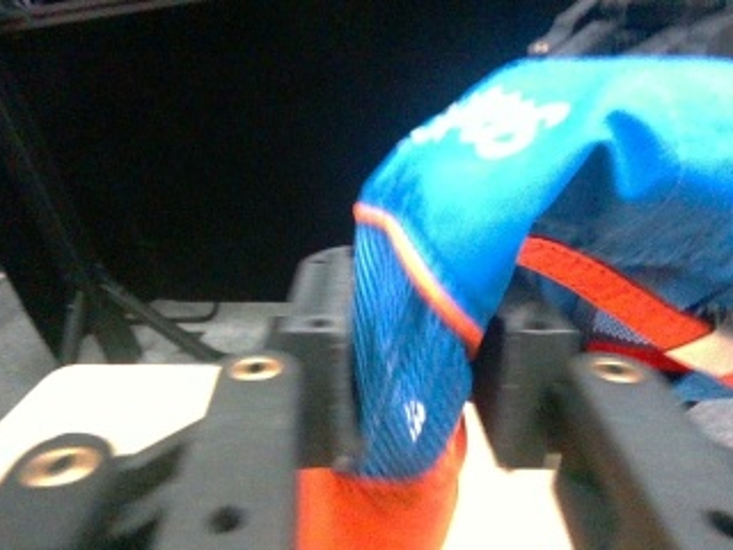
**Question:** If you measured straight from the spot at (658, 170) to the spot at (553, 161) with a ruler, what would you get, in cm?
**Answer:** 1.4 cm.

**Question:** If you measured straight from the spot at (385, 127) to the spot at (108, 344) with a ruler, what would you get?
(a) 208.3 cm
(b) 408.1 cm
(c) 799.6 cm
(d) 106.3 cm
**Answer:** d

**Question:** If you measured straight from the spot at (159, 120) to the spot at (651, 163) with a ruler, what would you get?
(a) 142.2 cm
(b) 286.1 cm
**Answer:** a

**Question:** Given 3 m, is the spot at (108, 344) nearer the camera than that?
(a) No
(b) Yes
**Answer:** b

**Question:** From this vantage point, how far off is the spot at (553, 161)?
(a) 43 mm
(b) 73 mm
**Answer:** b

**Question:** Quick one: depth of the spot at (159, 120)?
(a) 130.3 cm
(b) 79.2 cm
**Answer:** a

